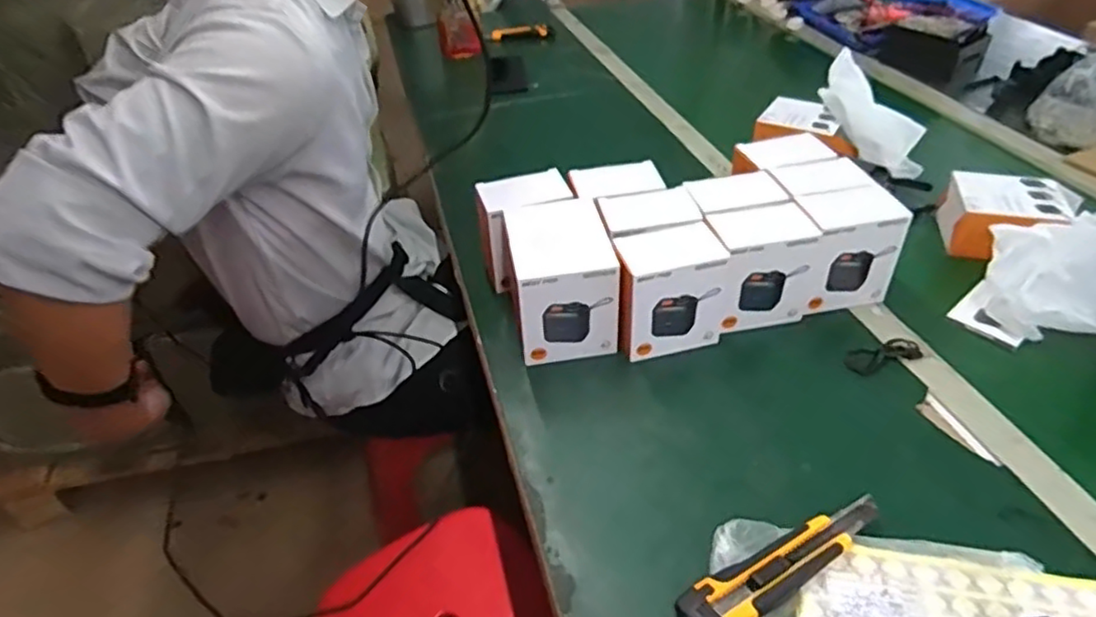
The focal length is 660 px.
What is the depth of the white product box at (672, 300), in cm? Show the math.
Endpoints: (672, 227), (672, 354)
True size ≈ 13.0 cm
Apparent size = 354 - 227 = 127 px
Distance = focal length * true size / apparent size = 660 * 13.0 / 127 = 67.6 cm
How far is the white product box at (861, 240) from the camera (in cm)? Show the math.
Endpoints: (852, 188), (852, 307)
True size ≈ 12.7 cm
Apparent size = 307 - 188 = 119 px
Distance = focal length * true size / apparent size = 660 * 12.7 / 119 = 70.4 cm
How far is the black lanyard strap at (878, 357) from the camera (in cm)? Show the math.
Endpoints: (845, 366), (919, 345)
True size ≈ 7.6 cm
Apparent size = sqrt((919 - 845)^2 + (366 - 345)^2) = 77 px
Distance = focal length * true size / apparent size = 660 * 7.6 / 77 = 65.1 cm
